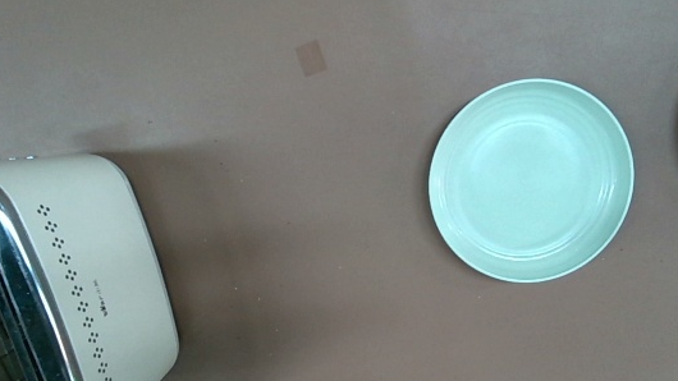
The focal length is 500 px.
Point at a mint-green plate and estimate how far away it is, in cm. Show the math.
Pixel: (532, 169)
Opposite edges: (438, 227), (623, 134)
Size in pixels = √((623 - 438)² + (227 - 134)²) = 207 px
Physical size ≈ 20.0 cm
Distance from the camera = focal length × physical size / size in pixels = 500 × 20.0 / 207 = 48.3 cm
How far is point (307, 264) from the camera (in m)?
0.53
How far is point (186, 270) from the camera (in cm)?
53.2
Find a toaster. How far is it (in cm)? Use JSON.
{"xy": [69, 329], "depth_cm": 36.8}
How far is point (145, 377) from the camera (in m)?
0.46
